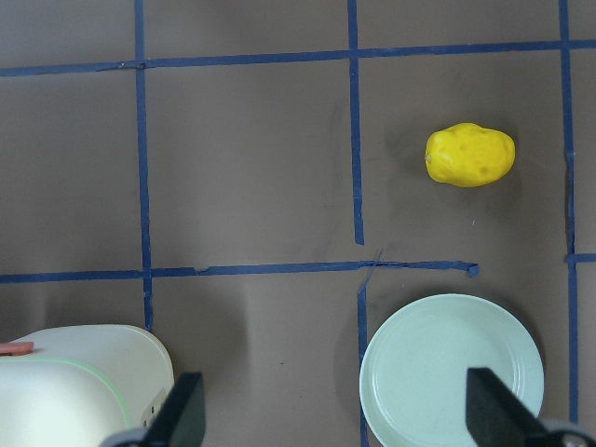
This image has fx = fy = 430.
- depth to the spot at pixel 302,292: 494 mm
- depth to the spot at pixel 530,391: 475 mm
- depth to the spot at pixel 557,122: 481 mm
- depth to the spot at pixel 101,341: 411 mm
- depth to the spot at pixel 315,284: 493 mm
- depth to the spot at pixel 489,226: 486 mm
